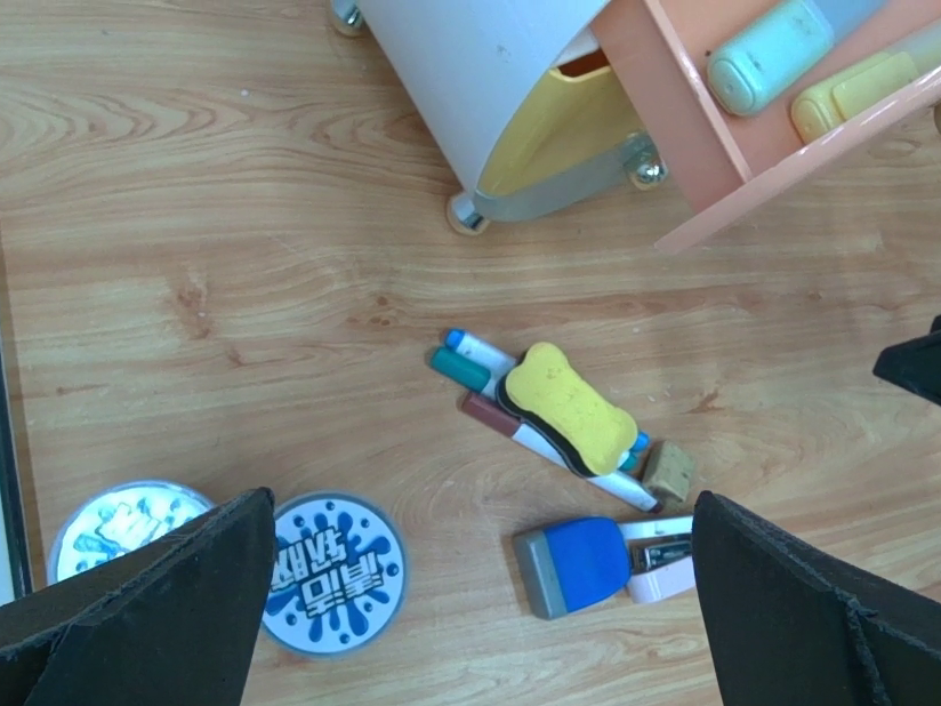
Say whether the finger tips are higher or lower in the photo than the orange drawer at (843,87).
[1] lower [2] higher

1

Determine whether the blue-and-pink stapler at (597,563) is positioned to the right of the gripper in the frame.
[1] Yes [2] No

1

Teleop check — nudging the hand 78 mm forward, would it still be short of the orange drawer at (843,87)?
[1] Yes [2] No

1

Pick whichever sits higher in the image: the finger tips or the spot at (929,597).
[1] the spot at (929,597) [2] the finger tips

2

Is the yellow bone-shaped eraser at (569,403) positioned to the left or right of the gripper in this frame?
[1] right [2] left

1

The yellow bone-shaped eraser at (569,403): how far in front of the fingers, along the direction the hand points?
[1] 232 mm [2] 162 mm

2

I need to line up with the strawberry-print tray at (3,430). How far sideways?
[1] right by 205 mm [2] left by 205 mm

2

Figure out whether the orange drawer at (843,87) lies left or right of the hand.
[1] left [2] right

2

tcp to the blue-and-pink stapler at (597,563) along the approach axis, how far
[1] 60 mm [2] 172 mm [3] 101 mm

3

